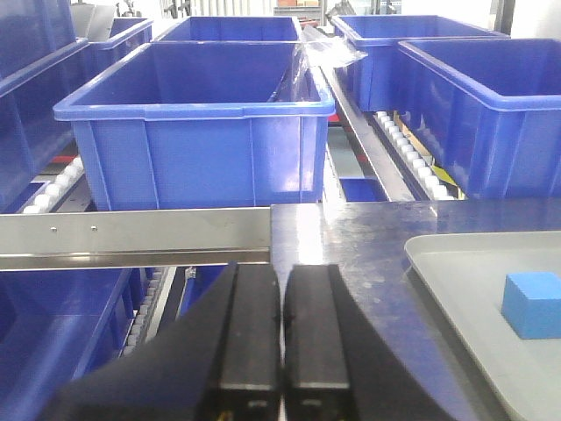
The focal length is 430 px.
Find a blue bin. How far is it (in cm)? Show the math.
Position in the image: (180, 127)
Endpoints: (73, 128), (326, 120)
Size in pixels = sqrt((326 - 73)**2 + (128 - 120)**2) = 253 px
Actual size ~ 32.0 cm
Depth = focal length * actual size / size in pixels = 430 * 32.0 / 253 = 54.4 cm
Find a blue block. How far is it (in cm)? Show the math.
Position in the image: (532, 293)
Endpoints: (531, 272), (531, 338)
Size in pixels = 338 - 272 = 66 px
Actual size ~ 4.9 cm
Depth = focal length * actual size / size in pixels = 430 * 4.9 / 66 = 31.9 cm
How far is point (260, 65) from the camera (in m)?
0.952
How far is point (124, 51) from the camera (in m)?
1.079
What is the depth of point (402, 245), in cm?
45.9
